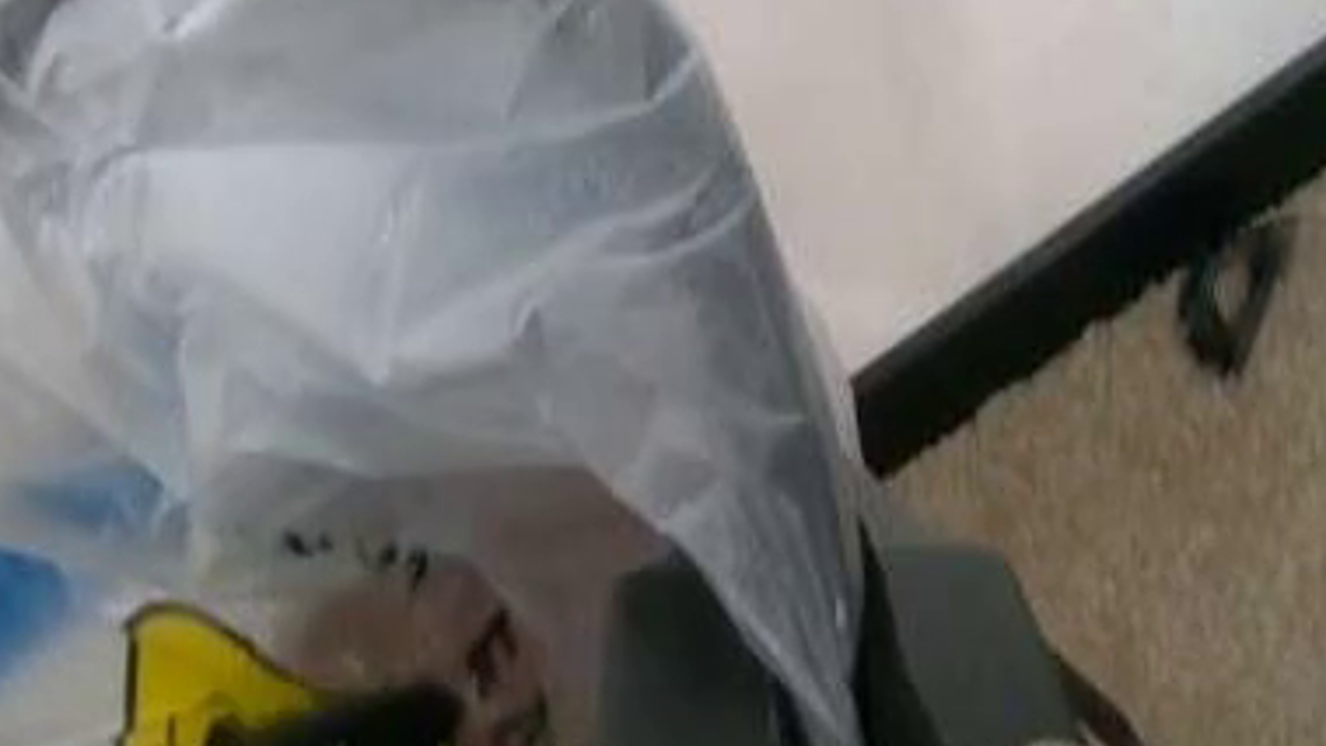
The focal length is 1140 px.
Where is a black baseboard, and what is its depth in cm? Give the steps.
Position in the image: (1194, 166)
Edge pixels: (1183, 140), (1242, 223)
Apparent span = √((1242 - 1183)² + (223 - 140)²) = 102 px
True span ≈ 4.6 cm
Distance = focal length × true span / apparent span = 1140 × 4.6 / 102 = 51.4 cm
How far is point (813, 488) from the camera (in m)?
0.11
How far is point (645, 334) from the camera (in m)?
0.12
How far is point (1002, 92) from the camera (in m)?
0.49
